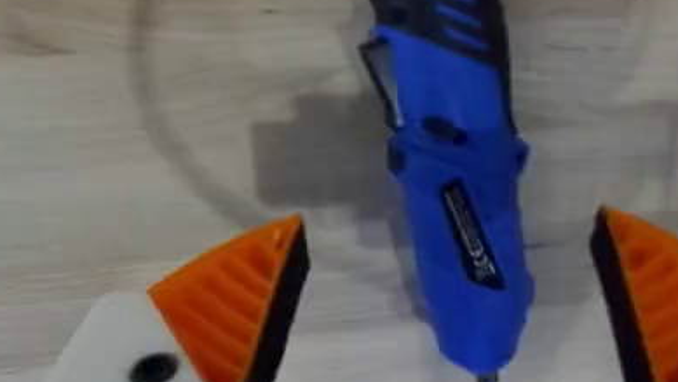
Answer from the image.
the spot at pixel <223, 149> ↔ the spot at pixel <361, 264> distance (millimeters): 81
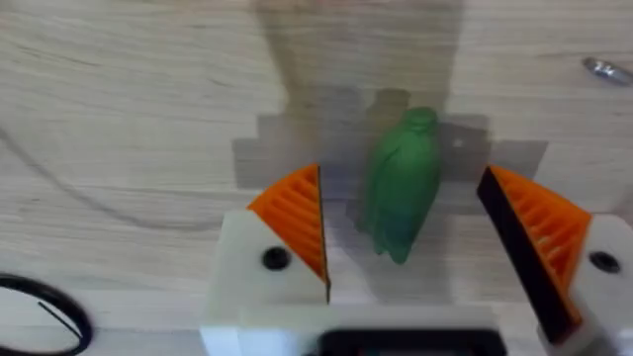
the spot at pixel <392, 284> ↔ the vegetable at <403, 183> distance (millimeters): 104
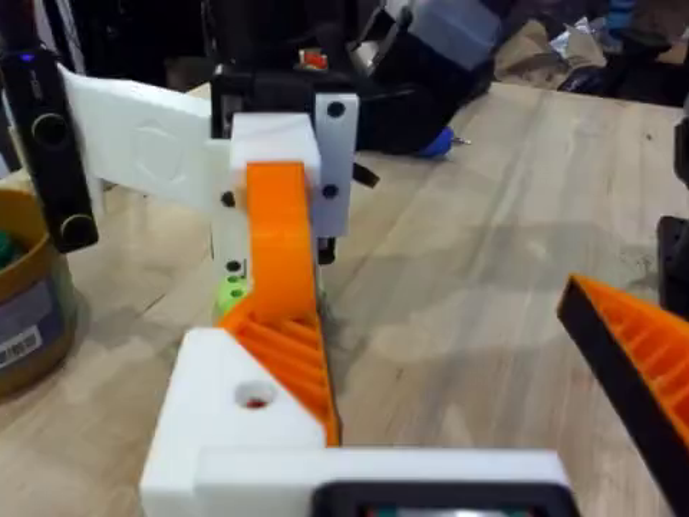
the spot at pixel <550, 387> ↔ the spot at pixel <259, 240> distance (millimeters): 293
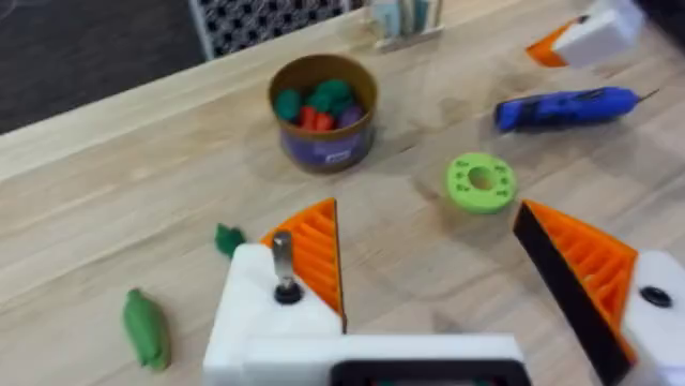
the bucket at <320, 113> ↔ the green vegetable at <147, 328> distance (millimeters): 324
